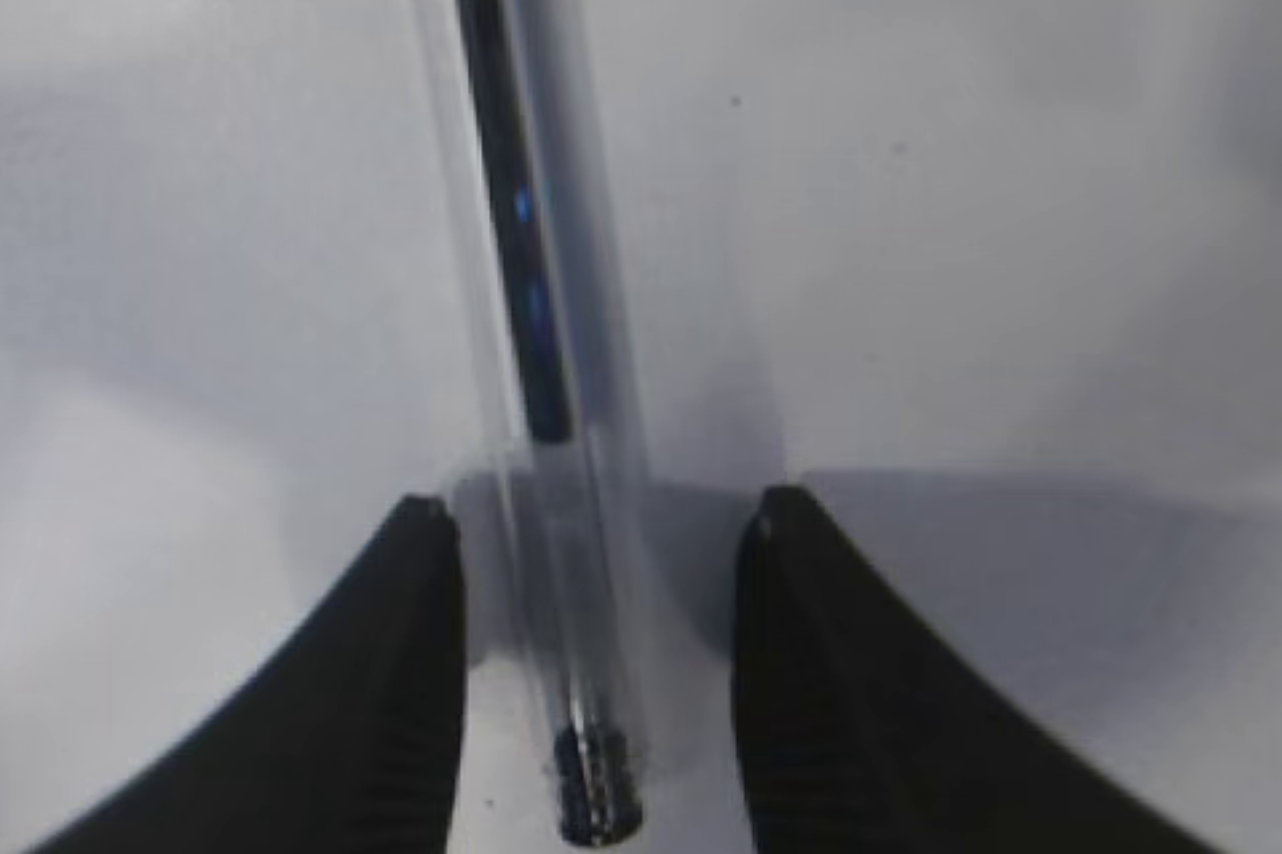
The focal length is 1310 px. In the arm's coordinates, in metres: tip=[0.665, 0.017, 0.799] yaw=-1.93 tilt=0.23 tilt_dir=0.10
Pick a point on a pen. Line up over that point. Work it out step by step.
Pen: at (517, 239)
Going straight down, the gripper lands at: (593, 529)
Gap right in the picture ≈ -0.007 m
Gap up in the picture ≈ 0.027 m
Picture right, in the arm's axes = (cos(yaw), sin(yaw)) = (cos(-1.93), sin(-1.93)) = (-0.352, -0.936)
Picture up, in the arm's axes = (-sin(yaw), cos(yaw)) = (0.936, -0.352)
Move = gap right × picture right + gap up × picture up = -0.007 × (-0.352, -0.936) + 0.027 × (0.936, -0.352) = (0.028, -0.003) m
New position = tip + move = (0.665, 0.017) + (0.028, -0.003) = (0.693, 0.014) m
Distance to move = √(0.028² + (-0.003)²) = 0.028 m
Lined up before moving (within 0.02 m)? 0.028 ≥ 0.02, so no
